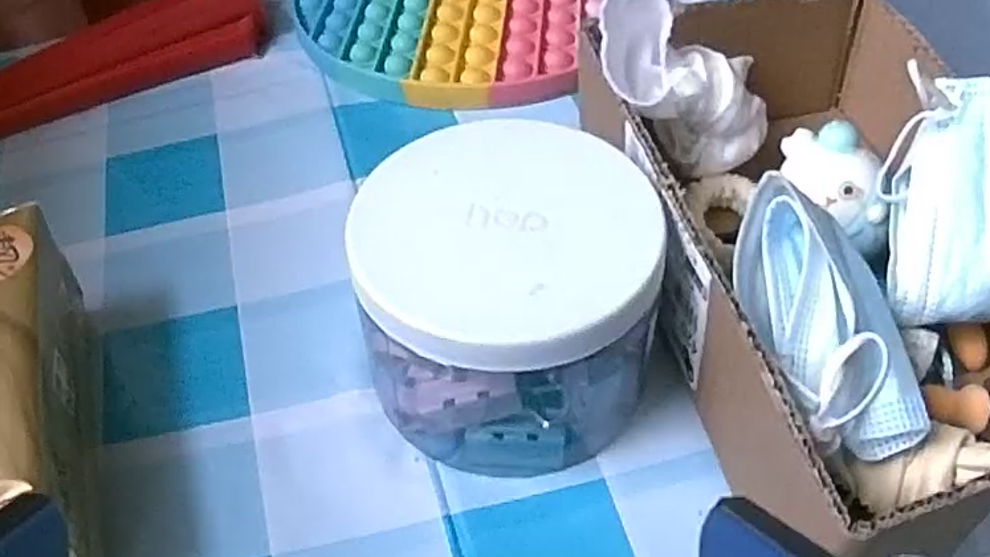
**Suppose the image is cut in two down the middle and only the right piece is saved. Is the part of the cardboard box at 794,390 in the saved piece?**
yes

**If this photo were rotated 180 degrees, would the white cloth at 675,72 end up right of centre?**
no

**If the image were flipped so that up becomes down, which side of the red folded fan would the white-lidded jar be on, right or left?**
right

